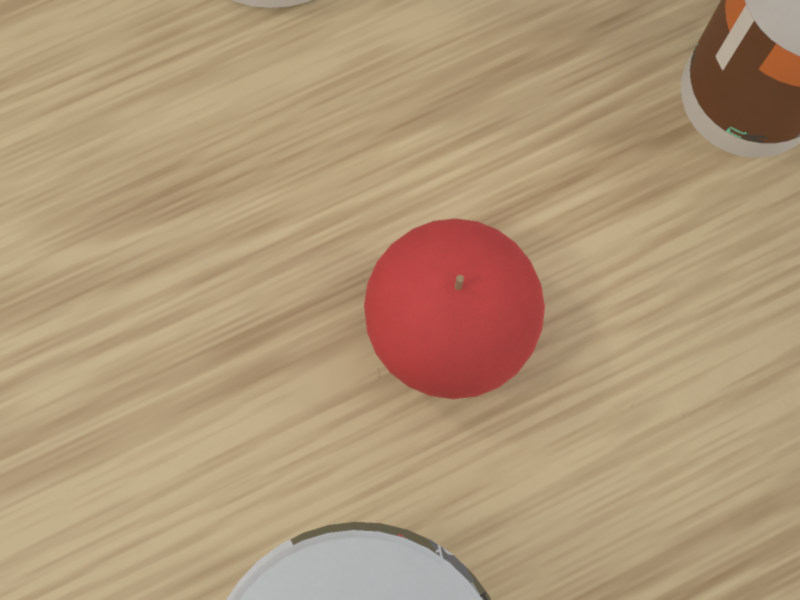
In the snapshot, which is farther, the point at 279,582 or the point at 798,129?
the point at 798,129

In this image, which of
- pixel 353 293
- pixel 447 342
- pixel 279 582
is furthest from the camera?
pixel 353 293

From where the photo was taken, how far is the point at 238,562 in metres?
0.418

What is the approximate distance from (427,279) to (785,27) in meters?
0.145

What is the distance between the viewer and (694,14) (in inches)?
18.78

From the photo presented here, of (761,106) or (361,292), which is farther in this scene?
(361,292)

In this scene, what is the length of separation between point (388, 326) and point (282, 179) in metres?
0.099

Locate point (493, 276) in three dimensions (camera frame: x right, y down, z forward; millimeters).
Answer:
(32, -8, 385)

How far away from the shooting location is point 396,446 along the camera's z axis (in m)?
0.430

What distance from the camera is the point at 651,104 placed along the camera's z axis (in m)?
0.466

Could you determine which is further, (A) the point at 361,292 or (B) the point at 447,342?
(A) the point at 361,292

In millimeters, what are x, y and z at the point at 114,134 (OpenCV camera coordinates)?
(-118, -68, 462)

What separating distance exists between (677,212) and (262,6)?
0.193 m

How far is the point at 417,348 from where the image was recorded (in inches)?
15.20

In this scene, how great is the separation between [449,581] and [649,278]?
210 millimetres

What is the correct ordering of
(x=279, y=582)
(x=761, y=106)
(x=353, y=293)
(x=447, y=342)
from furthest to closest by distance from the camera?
(x=353, y=293) → (x=761, y=106) → (x=447, y=342) → (x=279, y=582)

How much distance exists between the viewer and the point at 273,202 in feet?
1.491

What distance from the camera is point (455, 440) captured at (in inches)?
16.94

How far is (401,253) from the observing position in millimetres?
395

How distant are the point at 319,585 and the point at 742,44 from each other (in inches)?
9.72

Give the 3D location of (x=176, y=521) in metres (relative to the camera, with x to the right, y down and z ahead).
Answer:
(-0.084, 0.083, 0.422)

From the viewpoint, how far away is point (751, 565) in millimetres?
419

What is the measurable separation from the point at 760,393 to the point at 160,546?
0.777 ft
